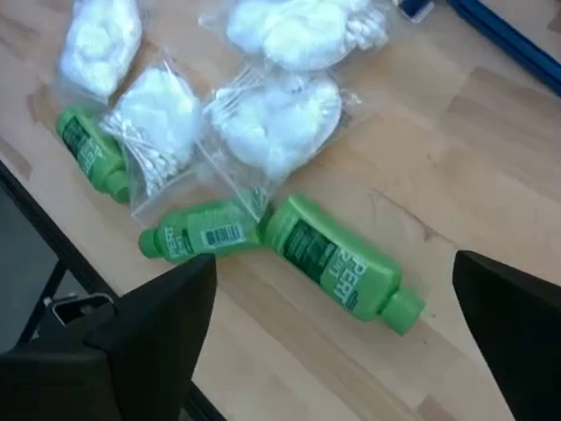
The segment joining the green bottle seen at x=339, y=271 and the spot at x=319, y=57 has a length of 12.2 centimeters.
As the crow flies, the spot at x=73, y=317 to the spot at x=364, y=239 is 21.1 centimeters.
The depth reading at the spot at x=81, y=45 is 31.8 centimeters.
